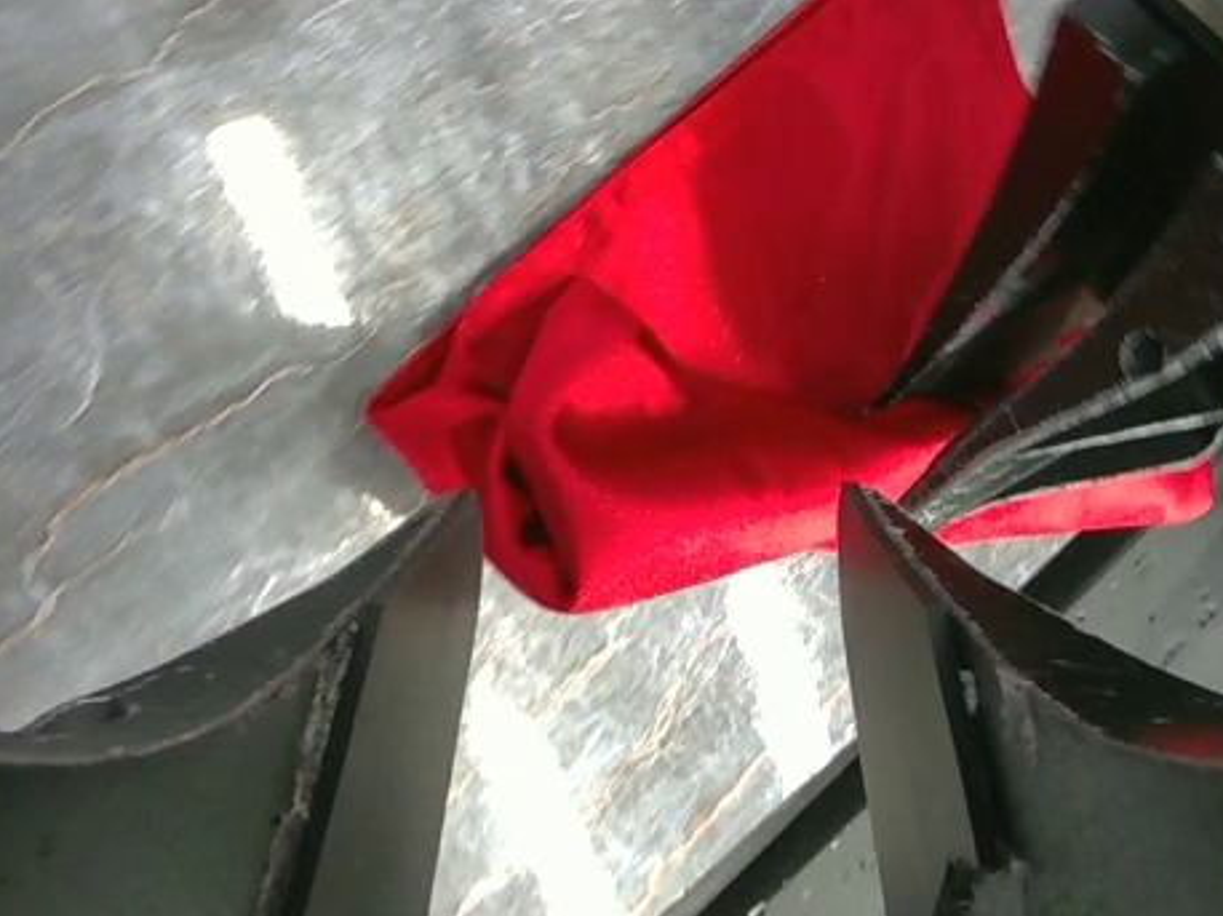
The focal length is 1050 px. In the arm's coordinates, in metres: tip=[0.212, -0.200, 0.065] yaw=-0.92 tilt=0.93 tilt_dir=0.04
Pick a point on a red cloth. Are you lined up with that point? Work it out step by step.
Red cloth: pixel (650, 396)
Going straight down, the gripper lands at: (501, 458)
Offset right in the picture ≈ 0.038 m
Offset up in the picture ≈ 0.007 m
Picture right, in the arm's axes = (cos(yaw), sin(yaw)) = (cos(-0.92), sin(-0.92)) = (0.606, -0.796)
Picture up, in the arm's axes = (-sin(yaw), cos(yaw)) = (0.796, 0.606)
Move = offset right * picture right + offset up * picture up = 0.038 * (0.606, -0.796) + 0.007 * (0.796, 0.606) = (0.029, -0.026) m
New position = tip + move = (0.212, -0.200) + (0.029, -0.026) = (0.241, -0.226) m
Distance to move = sqrt(0.029^2 + (-0.026)^2) = 0.039 m
Lined up (within 0.02 m)? 0.039 >= 0.02, so no
